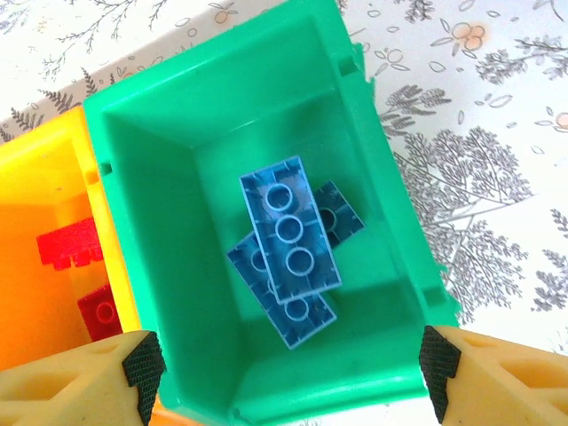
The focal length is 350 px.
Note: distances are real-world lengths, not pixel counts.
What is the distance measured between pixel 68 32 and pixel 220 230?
196 millimetres

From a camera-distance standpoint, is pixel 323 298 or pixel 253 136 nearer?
pixel 323 298

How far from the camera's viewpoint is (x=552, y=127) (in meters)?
0.18

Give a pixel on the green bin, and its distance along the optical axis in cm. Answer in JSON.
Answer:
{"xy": [152, 231], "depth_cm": 15.8}

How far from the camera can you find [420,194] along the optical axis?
19.4 centimetres

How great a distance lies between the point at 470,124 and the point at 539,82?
0.128 feet

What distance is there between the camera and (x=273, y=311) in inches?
7.43

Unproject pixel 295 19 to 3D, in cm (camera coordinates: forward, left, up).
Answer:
(13.4, -0.4, 7.5)

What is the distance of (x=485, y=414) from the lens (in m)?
0.07

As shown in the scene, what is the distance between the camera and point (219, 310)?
0.634 feet

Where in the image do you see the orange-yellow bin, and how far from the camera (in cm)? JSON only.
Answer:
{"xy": [44, 294], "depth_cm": 22.3}

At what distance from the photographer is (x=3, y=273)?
0.21m

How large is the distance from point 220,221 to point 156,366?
134mm

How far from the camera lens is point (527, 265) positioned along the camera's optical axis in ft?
0.59

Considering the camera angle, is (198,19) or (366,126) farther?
(198,19)

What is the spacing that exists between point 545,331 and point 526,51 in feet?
0.48

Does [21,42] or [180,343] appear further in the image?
[21,42]

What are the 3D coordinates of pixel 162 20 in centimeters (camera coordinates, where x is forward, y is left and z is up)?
(23.8, 8.6, 13.3)

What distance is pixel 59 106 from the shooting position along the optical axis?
0.853 ft
